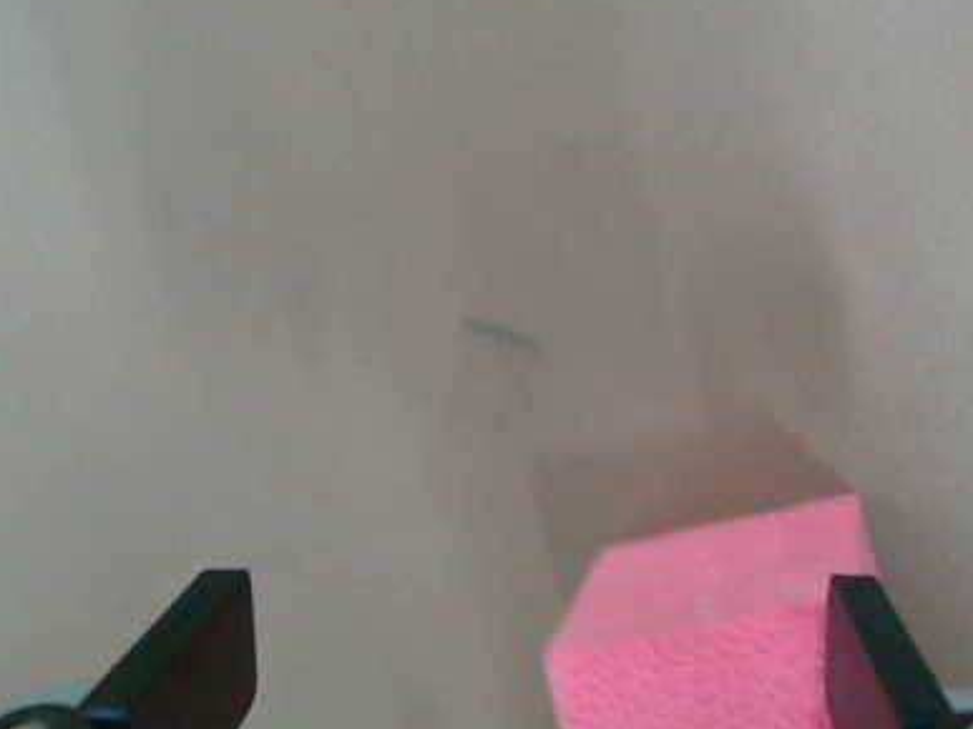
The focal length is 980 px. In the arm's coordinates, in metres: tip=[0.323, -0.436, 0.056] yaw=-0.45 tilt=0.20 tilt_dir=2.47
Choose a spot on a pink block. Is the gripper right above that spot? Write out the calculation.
Pink block: at (685, 652)
Going straight down, the gripper lands at: (612, 514)
Error right in the picture ≈ 0.025 m
Error up in the picture ≈ -0.005 m
Picture right, in the arm's axes = (cos(yaw), sin(yaw)) = (cos(-0.45), sin(-0.45)) = (0.900, -0.435)
Picture up, in the arm's axes = (-sin(yaw), cos(yaw)) = (0.435, 0.900)
Move = error right · picture right + error up · picture up = 0.025 · (0.900, -0.435) + (-0.005) · (0.435, 0.900) = (0.020, -0.015) m
Goal = tip + move = (0.323, -0.436) + (0.020, -0.015) = (0.343, -0.451) m
Length of the move = √(0.020² + (-0.015)²) = 0.025 m
Lined up (within 0.02 m)? 0.025 ≥ 0.02, so no
